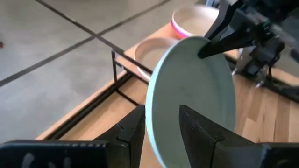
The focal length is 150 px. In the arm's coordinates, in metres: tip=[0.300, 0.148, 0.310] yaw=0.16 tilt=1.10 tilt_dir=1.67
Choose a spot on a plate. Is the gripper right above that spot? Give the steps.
Plate: at (196, 93)
Going straight down, the gripper lands at: (155, 138)
Error right in the picture ≈ 0.066 m
Error up in the picture ≈ 0.083 m
Picture right, in the arm's axes = (cos(yaw), sin(yaw)) = (cos(0.16), sin(0.16)) = (0.987, 0.159)
Picture up, in the arm's axes = (-sin(yaw), cos(yaw)) = (-0.159, 0.987)
Move = error right × picture right + error up × picture up = 0.066 × (0.987, 0.159) + 0.083 × (-0.159, 0.987) = (0.052, 0.092) m
New position = tip + move = (0.300, 0.148) + (0.052, 0.092) = (0.352, 0.240) m
Length of the move = √(0.052² + 0.092²) = 0.106 m
Lined up (within 0.02 m)? 0.106 ≥ 0.02, so no
